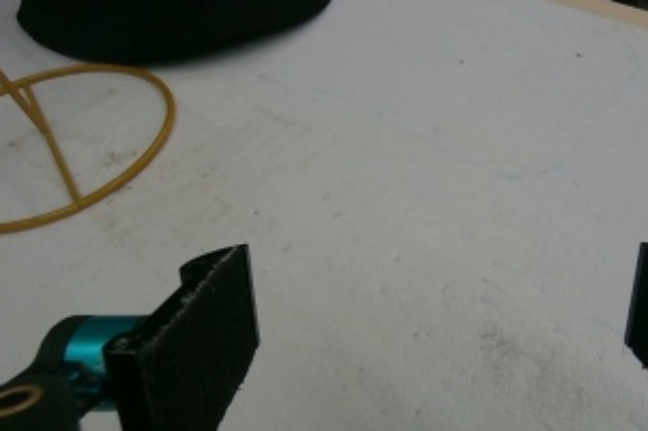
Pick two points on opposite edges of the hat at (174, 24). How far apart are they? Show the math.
Actual size ≈ 22.3 cm
Opposite edges: (22, 24), (295, 24)
Size in pixels = 295 − 22 = 273 px
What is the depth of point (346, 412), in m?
0.185
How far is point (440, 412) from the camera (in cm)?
18.3
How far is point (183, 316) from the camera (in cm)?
7.2
